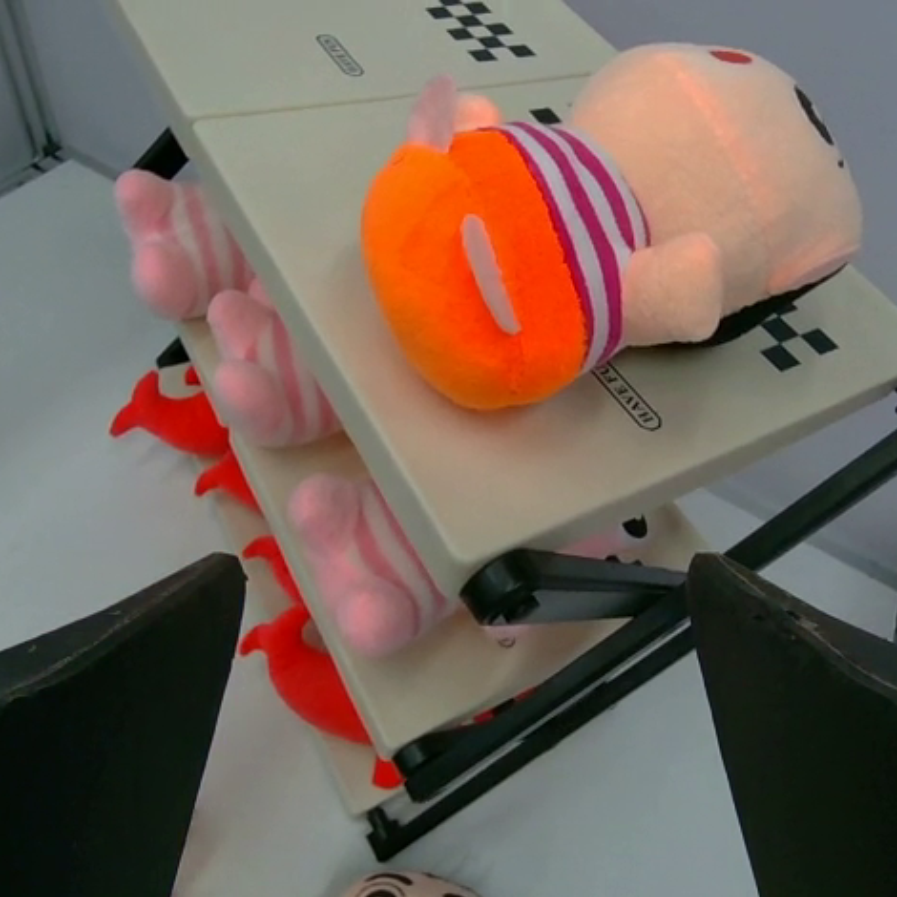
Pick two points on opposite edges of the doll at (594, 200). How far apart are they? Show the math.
Real span ≈ 14.4 cm
Opposite edges: (370, 282), (819, 119)
Span in pixels = √((819 − 370)² + (282 − 119)²) = 478 px
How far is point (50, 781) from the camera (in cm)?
8.1
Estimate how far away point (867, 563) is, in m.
0.798
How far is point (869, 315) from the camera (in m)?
0.321
